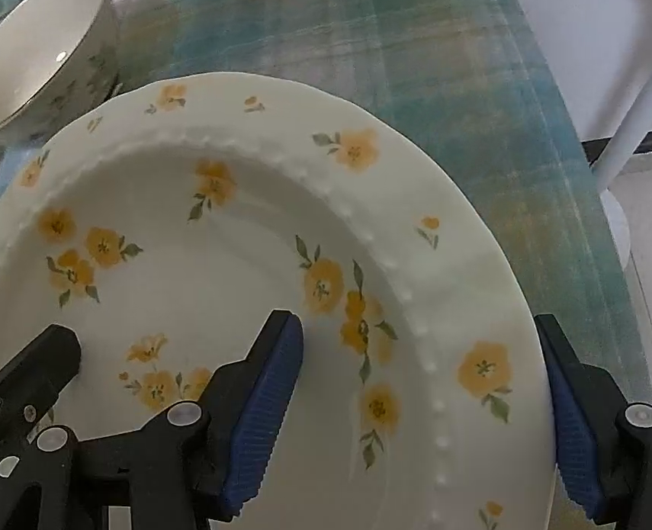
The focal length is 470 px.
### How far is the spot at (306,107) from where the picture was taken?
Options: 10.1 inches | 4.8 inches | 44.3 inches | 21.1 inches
4.8 inches

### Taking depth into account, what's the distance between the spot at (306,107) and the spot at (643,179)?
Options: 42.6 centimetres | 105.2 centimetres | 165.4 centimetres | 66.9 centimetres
105.2 centimetres

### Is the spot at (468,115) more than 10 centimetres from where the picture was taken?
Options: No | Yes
Yes

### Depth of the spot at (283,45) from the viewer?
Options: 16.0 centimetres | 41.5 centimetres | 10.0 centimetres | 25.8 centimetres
25.8 centimetres

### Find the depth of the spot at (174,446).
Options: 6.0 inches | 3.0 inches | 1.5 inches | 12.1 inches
3.0 inches

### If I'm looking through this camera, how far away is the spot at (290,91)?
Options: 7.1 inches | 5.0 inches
5.0 inches

